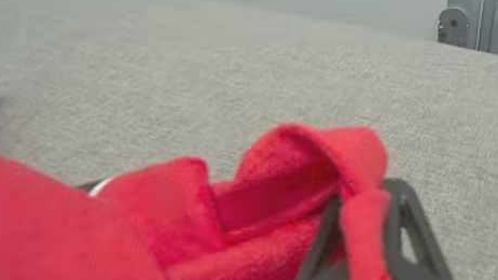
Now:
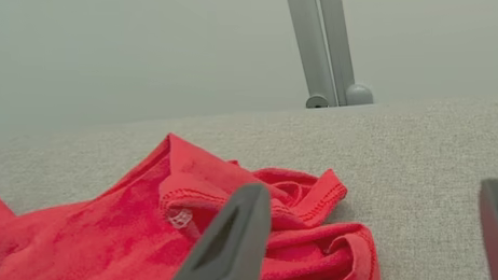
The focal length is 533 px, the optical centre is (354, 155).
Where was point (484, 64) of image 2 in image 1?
out of view
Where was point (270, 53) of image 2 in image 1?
out of view
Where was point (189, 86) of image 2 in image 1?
out of view
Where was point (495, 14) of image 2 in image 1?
out of view
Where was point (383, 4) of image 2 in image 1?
out of view
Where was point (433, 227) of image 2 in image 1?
out of view
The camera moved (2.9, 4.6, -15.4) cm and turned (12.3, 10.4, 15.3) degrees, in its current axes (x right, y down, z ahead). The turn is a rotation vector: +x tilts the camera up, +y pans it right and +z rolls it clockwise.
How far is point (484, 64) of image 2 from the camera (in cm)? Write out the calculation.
Match in image 1: out of view, so can't triangulate
Depth ≈ 74.4 cm
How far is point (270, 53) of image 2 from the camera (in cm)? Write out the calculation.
Match in image 1: out of view, so can't triangulate
Depth ≈ 76.7 cm
